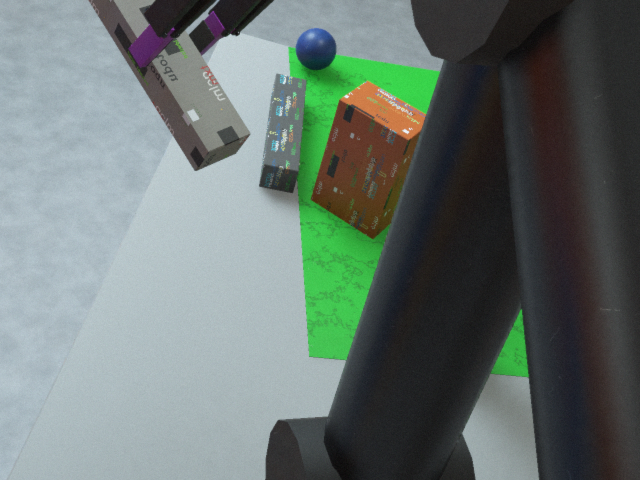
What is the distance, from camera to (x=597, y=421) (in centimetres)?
30.0

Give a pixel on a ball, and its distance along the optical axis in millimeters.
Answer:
(316, 49), 1269 millimeters

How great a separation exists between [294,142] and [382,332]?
647 mm

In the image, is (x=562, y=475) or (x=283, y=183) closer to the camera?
(x=562, y=475)

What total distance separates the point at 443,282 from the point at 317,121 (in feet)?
2.597

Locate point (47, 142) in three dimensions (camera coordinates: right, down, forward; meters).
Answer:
(-0.739, -0.264, 2.455)

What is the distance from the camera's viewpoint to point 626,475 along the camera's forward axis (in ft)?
0.958

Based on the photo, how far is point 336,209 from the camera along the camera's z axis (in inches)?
42.64

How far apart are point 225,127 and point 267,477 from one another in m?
0.271

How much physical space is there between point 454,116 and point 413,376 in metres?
0.156

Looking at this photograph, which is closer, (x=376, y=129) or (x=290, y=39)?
(x=376, y=129)

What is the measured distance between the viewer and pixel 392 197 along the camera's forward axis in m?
1.043

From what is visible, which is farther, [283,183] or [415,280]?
[283,183]

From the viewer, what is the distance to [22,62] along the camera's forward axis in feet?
8.813

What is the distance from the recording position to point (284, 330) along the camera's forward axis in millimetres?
942

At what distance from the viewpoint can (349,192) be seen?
1.058m

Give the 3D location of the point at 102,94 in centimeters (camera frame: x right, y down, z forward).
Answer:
(-64.0, -42.8, 266.1)

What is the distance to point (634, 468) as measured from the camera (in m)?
0.291
